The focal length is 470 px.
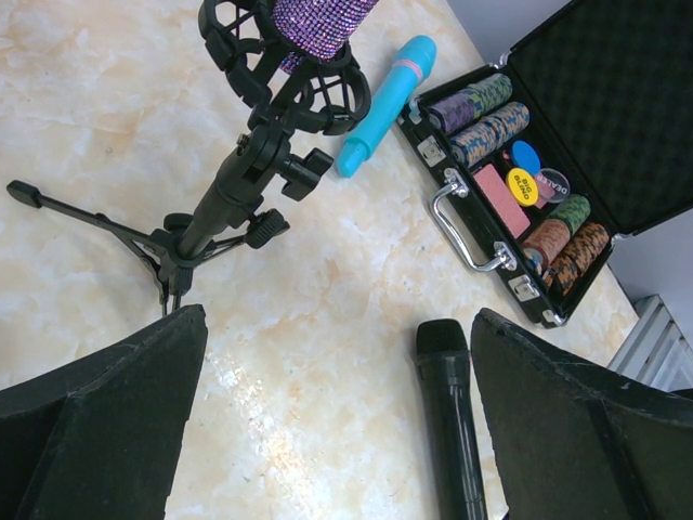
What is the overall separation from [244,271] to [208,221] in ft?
0.485

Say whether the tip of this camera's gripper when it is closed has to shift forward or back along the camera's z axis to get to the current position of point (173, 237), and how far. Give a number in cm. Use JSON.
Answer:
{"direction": "forward", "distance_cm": 12.9}

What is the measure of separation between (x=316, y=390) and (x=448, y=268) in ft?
0.683

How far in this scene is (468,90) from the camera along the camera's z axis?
0.563 meters

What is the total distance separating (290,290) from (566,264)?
0.348 metres

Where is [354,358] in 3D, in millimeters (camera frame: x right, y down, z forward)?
(7, 84, 404)

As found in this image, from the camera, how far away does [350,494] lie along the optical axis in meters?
0.362

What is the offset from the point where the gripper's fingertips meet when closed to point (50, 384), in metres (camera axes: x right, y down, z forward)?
(-0.050, 0.004, -0.065)

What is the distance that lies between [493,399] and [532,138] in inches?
22.94

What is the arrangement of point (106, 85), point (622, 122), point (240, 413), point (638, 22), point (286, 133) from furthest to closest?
point (622, 122), point (638, 22), point (106, 85), point (240, 413), point (286, 133)

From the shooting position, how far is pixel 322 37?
0.684 feet

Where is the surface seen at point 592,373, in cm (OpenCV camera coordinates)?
(4.9, 2.2, 9.4)

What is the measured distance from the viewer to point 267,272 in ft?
1.269

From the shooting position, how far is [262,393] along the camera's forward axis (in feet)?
1.149

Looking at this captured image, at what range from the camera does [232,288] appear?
1.198 feet

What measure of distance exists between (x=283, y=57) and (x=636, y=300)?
720 millimetres

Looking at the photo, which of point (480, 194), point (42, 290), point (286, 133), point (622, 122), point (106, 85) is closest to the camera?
point (286, 133)

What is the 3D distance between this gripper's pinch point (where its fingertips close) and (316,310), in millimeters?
253

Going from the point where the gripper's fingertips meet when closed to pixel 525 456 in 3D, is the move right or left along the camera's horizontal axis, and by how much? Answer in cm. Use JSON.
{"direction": "right", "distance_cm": 4.5}

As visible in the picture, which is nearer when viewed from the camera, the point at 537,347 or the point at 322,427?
the point at 537,347

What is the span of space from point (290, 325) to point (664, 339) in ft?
1.967

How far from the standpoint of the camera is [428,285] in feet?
1.571

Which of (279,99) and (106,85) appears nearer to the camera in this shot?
(279,99)

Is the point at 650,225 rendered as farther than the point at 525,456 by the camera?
Yes

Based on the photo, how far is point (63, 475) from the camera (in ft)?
0.238

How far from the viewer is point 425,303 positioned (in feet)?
1.538

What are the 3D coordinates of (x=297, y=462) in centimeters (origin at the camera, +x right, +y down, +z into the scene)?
(-3.7, 15.1, 34.7)
